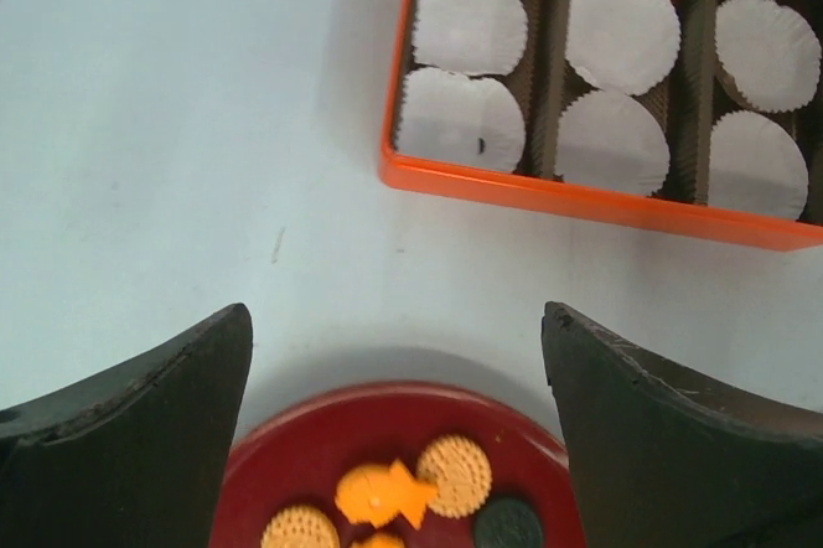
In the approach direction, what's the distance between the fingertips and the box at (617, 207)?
158mm

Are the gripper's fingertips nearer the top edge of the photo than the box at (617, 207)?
No

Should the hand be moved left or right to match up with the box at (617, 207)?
Right

